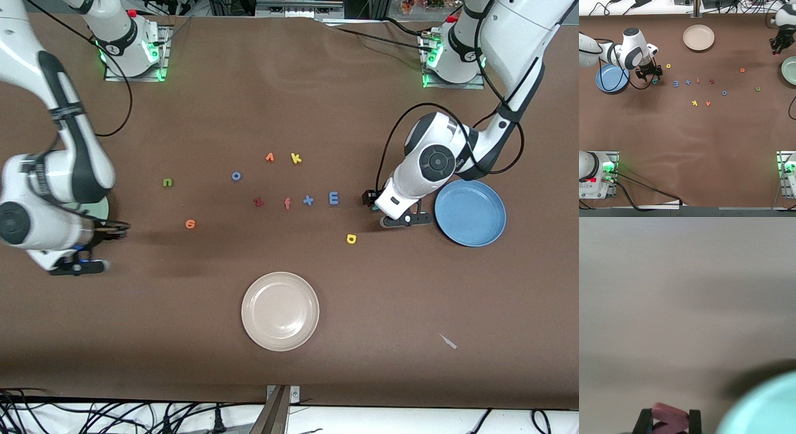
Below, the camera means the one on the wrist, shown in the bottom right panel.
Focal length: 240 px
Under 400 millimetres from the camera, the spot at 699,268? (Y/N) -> Y
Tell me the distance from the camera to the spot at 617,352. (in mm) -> approximately 239 millimetres
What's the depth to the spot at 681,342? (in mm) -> approximately 234 millimetres
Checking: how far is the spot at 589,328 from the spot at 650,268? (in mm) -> approximately 84 millimetres
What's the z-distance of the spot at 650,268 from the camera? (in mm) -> approximately 214 millimetres
